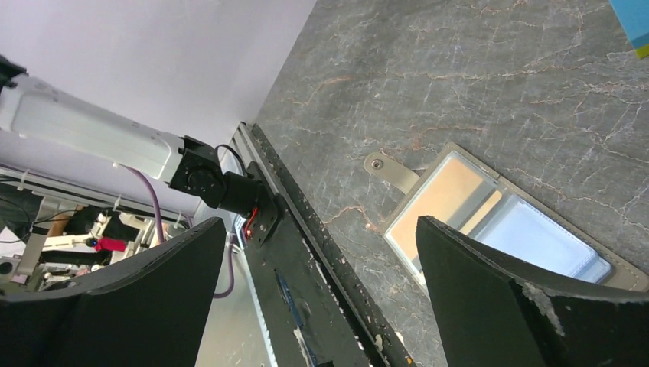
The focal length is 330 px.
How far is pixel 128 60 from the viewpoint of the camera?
660mm

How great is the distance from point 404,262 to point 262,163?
39.1 cm

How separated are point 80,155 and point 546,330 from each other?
34.32 inches

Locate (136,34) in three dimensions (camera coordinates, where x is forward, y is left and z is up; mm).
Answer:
(644, 366, 295)

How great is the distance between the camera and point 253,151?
670 mm

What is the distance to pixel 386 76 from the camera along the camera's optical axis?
396 mm

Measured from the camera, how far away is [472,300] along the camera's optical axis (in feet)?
0.31

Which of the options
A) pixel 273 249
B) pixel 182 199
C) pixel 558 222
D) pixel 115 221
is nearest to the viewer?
pixel 558 222

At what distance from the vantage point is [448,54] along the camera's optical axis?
1.061ft

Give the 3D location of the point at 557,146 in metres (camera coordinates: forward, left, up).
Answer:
(0.216, -0.155, 0.025)

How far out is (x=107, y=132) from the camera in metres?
0.41

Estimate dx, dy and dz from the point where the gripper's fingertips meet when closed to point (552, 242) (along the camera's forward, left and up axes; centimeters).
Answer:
(4.1, -13.4, -1.7)

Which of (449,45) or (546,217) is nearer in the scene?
(546,217)

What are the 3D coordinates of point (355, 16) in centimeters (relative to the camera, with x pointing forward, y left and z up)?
(51.0, -5.0, 26.2)

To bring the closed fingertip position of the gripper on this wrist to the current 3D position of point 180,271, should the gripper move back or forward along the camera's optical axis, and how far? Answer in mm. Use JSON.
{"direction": "back", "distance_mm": 47}

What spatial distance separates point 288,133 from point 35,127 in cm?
33.1

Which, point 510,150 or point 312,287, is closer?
point 510,150

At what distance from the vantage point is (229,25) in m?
0.69

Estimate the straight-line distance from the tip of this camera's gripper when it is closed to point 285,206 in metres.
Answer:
0.34

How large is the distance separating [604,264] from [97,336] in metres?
0.22

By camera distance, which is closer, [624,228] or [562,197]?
[624,228]

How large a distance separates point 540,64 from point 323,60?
36.5 centimetres

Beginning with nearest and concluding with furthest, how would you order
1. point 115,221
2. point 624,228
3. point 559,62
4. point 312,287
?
point 624,228
point 559,62
point 312,287
point 115,221

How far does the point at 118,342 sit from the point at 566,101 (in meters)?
0.27

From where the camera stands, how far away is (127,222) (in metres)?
1.28

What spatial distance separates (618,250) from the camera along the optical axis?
17.5cm

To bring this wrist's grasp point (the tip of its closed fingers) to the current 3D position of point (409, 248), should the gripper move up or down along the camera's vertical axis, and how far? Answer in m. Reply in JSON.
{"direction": "down", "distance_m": 0.035}
